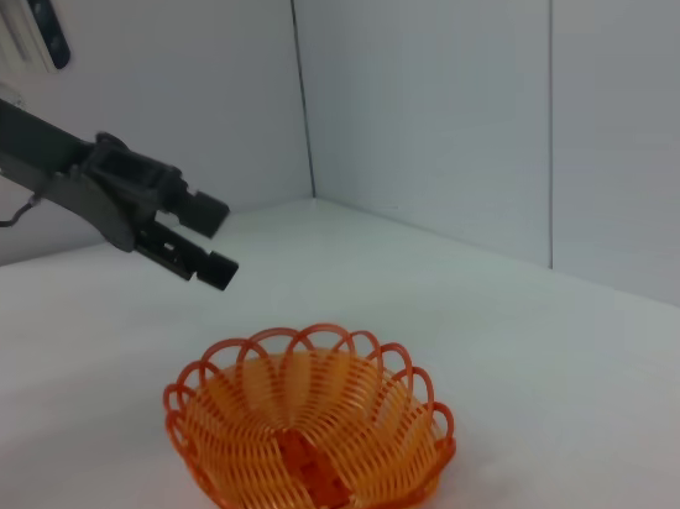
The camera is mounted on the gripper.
closest between the spot at pixel (x=12, y=260) and the spot at pixel (x=178, y=500): the spot at pixel (x=178, y=500)
closest between the spot at pixel (x=466, y=200) and the spot at pixel (x=545, y=429): the spot at pixel (x=545, y=429)
the spot at pixel (x=487, y=381) depth value: 44.5 cm
camera range to the spot at pixel (x=105, y=437): 42.9 cm
the spot at pixel (x=68, y=481) camera depth: 39.1 cm
3D distance between the spot at pixel (x=545, y=429) and the spot at pixel (x=12, y=260): 63.1 cm
